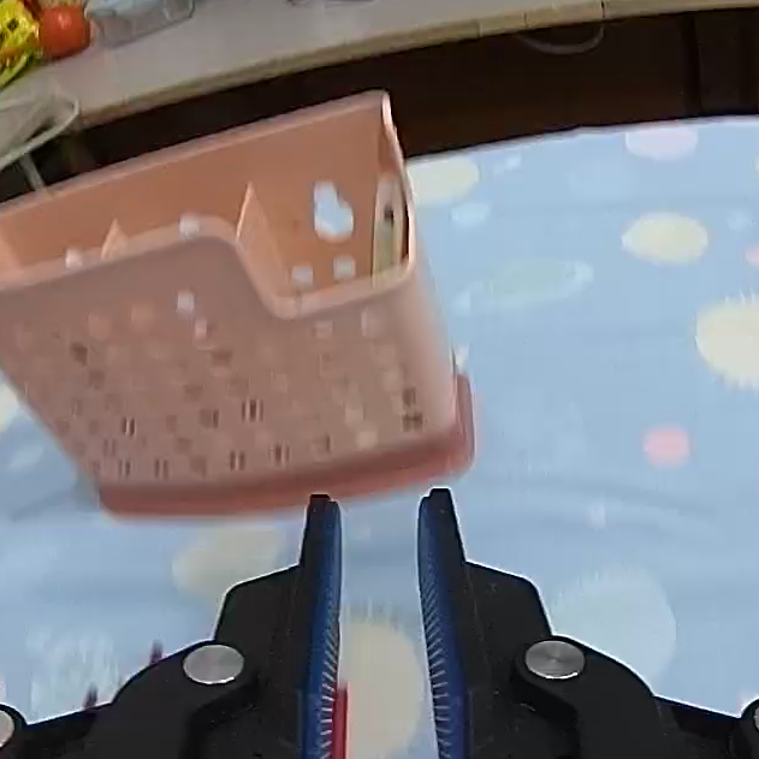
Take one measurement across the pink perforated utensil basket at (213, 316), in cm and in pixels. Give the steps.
Actual size ≈ 15.7 cm
Edge pixels: (150, 156), (248, 510)
Size in pixels = √((248 − 150)² + (510 − 156)²) = 367 px
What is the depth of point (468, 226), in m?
0.437
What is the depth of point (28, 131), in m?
0.665
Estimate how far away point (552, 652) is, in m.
0.076
